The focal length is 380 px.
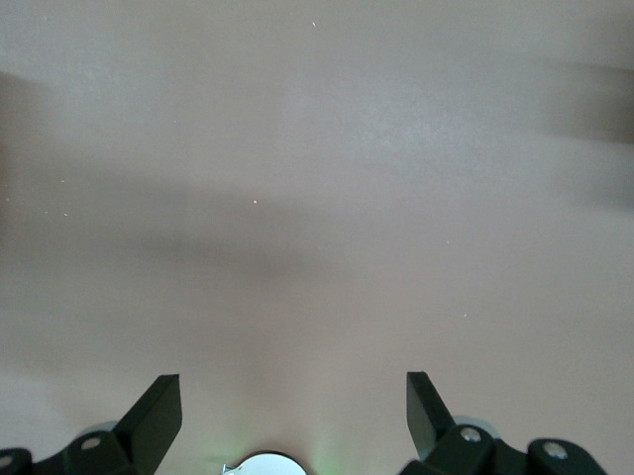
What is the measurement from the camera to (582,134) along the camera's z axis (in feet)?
1.84

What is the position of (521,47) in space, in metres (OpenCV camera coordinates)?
(0.287, -0.273, 0.539)

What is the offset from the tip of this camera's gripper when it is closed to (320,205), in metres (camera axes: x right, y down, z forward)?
(0.012, -0.113, 0.440)

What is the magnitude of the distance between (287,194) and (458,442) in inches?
20.63

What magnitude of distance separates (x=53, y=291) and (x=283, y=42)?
1.862ft

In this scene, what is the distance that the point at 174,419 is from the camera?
14.4 centimetres

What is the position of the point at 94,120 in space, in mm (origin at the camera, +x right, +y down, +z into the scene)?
(-350, -185, 592)

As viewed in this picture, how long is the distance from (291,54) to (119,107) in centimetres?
27.7

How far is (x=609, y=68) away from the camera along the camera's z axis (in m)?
0.54

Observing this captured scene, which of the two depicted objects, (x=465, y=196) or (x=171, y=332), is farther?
(x=171, y=332)

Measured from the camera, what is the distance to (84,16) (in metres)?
0.56

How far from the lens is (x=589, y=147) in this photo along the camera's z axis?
22.21 inches

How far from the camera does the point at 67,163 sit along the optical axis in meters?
0.61

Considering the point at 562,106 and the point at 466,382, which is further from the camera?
the point at 466,382

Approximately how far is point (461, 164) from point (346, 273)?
0.804 feet

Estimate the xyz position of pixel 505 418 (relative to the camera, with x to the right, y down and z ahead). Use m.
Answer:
(0.329, 0.316, 0.670)

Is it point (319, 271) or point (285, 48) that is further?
point (319, 271)

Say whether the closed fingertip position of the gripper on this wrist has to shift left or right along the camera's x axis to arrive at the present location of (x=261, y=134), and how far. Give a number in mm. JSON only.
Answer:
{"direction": "left", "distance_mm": 78}

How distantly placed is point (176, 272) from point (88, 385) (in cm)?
28.9

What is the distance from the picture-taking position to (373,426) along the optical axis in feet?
2.25

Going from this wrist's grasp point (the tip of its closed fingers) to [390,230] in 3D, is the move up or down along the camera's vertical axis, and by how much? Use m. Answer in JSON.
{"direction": "up", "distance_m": 0.074}

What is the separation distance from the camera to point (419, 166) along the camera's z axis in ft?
1.91

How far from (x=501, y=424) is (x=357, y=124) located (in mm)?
576

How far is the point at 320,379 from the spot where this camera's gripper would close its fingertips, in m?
0.54

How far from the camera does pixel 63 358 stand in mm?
689
